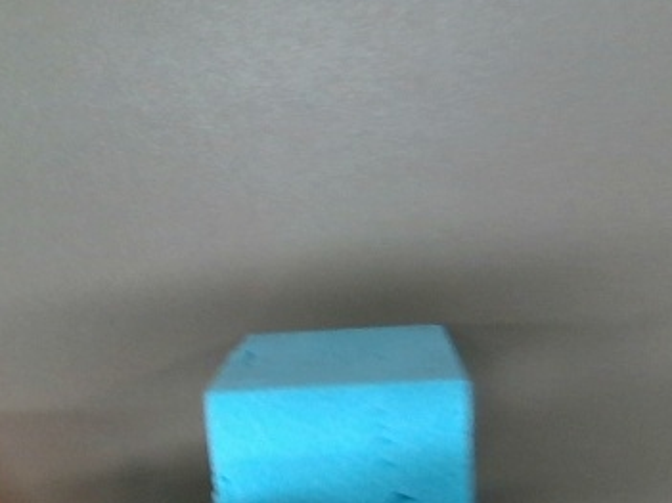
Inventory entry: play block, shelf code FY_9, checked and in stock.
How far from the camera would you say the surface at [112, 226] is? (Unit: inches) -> 8.7 in
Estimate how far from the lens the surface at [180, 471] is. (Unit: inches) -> 9.0 in
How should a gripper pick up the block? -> Gently, by two opposite sides.
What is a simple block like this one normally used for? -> Stacking, building or grasping practice.
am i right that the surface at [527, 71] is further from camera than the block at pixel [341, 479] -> yes
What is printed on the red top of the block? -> The top of the block isn't red but light blue, and no print can be seen on it.
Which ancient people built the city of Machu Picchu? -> The Inca.
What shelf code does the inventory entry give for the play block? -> The shelf code given is FY_9.
